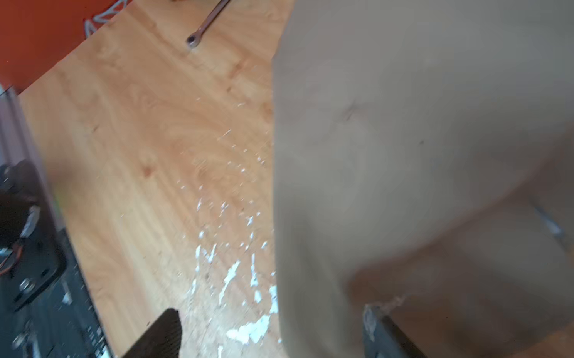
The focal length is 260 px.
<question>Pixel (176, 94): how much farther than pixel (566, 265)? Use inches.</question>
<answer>Roughly 6.4 inches.</answer>
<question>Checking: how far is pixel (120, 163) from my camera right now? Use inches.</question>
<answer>Roughly 12.8 inches.</answer>
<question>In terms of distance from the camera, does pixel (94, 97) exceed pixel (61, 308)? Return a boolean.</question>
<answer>True</answer>
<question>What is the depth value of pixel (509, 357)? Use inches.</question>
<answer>Roughly 7.3 inches.</answer>
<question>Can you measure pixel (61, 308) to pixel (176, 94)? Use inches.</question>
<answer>Roughly 10.6 inches.</answer>
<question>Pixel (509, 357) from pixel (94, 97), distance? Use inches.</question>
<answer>Roughly 21.6 inches.</answer>
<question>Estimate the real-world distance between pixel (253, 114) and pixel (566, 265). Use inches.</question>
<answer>Roughly 11.7 inches.</answer>
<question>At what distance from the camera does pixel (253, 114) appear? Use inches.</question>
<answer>Roughly 12.3 inches.</answer>
